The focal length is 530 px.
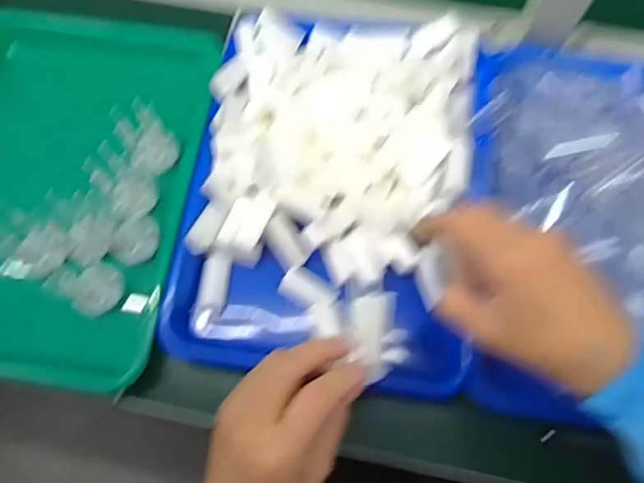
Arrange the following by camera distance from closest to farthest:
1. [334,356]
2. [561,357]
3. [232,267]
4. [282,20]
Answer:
[561,357] → [334,356] → [232,267] → [282,20]

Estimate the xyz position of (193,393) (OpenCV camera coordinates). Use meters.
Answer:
(-0.114, 0.135, 0.473)

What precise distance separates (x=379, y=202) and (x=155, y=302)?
0.657 feet

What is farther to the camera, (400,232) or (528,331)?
(400,232)

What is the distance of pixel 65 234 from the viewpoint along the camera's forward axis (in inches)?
17.63

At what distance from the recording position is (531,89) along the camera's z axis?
467mm

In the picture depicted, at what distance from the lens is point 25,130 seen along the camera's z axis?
1.861ft

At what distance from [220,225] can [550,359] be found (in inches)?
10.78

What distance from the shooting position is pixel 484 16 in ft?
1.74

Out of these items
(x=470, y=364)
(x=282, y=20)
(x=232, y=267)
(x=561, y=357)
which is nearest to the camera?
(x=561, y=357)

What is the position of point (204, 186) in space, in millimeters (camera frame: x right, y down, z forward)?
(-100, -47, 455)

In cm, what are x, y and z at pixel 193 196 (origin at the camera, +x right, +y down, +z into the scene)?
(-11.1, -3.9, 45.9)

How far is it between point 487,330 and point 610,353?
66mm

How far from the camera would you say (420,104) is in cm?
47.7

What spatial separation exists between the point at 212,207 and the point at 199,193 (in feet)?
0.06

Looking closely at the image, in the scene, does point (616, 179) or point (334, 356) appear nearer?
point (334, 356)

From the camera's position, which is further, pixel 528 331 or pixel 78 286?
pixel 78 286

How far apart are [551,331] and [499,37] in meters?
0.34

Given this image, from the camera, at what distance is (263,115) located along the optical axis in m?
0.47

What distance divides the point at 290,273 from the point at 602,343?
237 mm

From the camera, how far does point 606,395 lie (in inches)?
11.42

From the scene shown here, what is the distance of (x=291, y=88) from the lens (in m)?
0.46

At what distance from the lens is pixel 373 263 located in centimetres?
44.2
